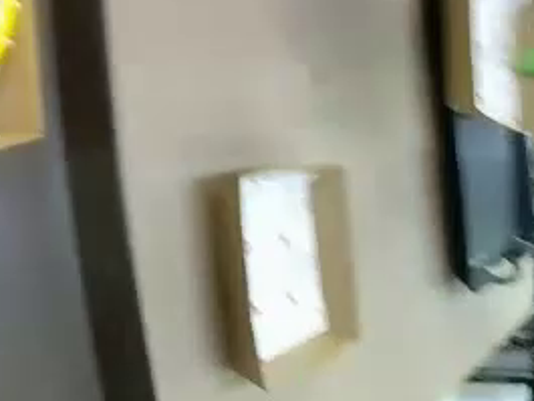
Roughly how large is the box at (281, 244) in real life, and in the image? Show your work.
True size ≈ 14.9 cm
Opposite edges: (272, 169), (298, 375)
Size in the image = √((298 − 272)² + (375 − 169)²) = 208 px
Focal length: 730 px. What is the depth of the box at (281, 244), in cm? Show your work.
Depth = focal length × true size ÷ size in the image = 730 × 14.9 ÷ 208 = 52.3 cm
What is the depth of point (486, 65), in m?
0.792
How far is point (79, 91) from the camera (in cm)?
34.9
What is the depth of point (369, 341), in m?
0.647
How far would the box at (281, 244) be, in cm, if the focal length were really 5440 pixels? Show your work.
Depth = focal length × true size ÷ size in the image = 5440 × 14.9 ÷ 208 = 389.7 cm
